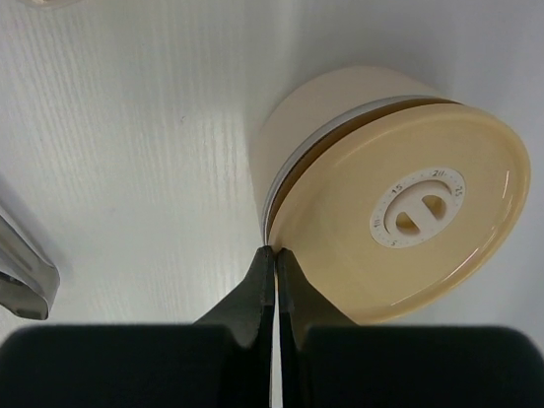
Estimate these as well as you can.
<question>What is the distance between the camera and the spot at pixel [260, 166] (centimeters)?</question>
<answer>around 19.8 cm</answer>
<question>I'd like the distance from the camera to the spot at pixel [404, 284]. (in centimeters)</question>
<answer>around 18.2 cm</answer>
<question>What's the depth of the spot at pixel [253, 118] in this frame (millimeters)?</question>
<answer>around 203 mm</answer>
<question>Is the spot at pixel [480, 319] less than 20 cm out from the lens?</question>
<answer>no</answer>
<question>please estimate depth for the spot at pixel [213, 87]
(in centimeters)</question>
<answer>around 19.1 cm</answer>
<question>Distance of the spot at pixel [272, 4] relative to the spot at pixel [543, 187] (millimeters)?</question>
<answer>around 223 mm</answer>
